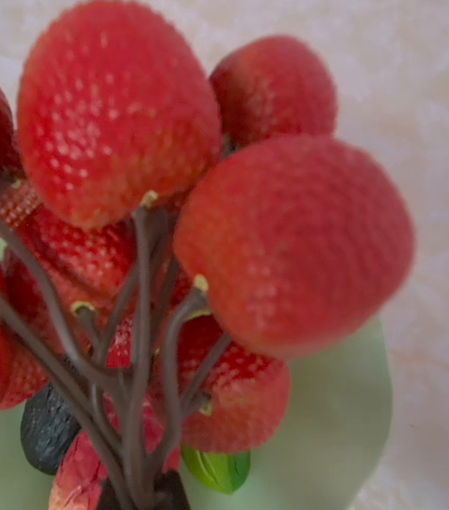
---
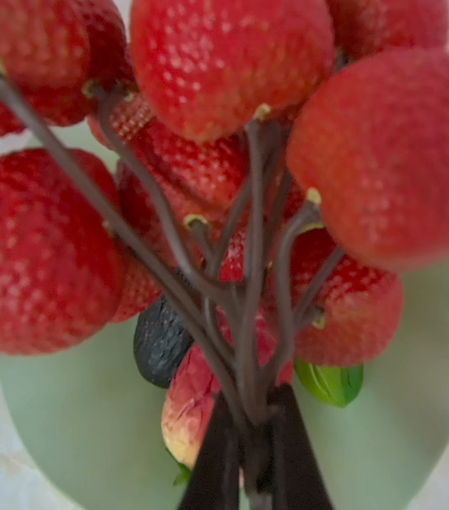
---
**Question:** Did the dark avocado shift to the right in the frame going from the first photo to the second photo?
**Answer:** Yes.

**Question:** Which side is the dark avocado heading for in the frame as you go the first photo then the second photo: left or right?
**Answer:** Right.

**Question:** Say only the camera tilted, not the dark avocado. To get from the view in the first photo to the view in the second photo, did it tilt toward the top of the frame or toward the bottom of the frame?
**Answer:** Toward the bottom of the frame.

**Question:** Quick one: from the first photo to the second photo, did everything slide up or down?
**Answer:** Up.

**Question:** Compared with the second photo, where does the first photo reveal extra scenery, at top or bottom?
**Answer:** Top.

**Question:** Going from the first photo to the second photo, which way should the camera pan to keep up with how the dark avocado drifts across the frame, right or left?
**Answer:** Right.

